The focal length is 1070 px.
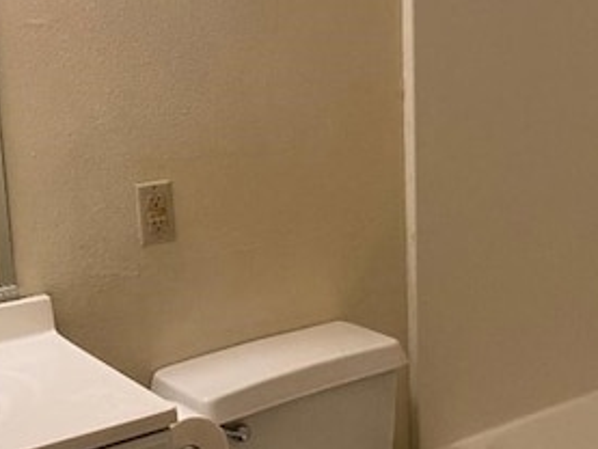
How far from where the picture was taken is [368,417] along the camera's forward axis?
2.04 meters

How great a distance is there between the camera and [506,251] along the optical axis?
93.9 inches

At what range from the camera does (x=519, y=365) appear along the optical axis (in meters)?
2.47

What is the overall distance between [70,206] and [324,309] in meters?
0.59

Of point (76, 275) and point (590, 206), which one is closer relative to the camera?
point (76, 275)

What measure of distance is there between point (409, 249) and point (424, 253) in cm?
3

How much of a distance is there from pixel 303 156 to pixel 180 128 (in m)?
0.27

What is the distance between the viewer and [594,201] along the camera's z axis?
2.53 meters

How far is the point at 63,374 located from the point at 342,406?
57 centimetres

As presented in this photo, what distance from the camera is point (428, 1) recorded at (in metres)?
2.15

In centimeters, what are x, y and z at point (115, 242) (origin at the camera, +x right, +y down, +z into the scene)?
(-32, 3, 192)

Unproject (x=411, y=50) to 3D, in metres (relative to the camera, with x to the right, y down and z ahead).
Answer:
(0.23, -0.35, 2.16)

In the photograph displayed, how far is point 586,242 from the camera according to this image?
2.53 m

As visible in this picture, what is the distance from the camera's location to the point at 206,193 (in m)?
2.00

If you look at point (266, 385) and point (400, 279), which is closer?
point (266, 385)

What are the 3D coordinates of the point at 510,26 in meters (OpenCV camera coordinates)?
(0.46, -0.43, 2.28)

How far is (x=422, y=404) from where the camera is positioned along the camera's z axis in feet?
7.58

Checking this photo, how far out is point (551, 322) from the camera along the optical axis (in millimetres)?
2506

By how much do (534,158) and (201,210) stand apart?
819 mm

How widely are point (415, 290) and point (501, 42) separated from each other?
0.57m

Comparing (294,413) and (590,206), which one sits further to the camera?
(590,206)
